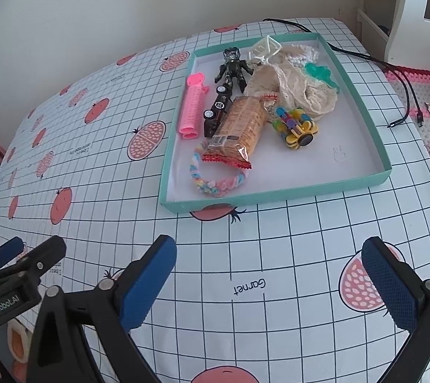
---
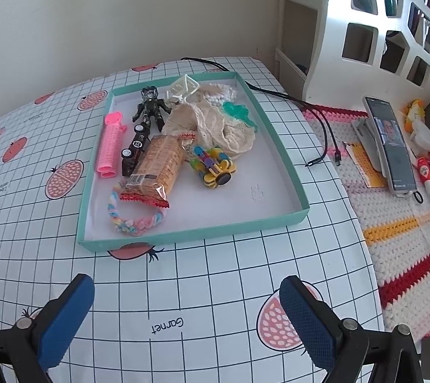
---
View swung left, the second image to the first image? Yes.
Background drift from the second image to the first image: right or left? Right.
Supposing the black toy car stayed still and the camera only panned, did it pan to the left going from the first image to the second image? No.
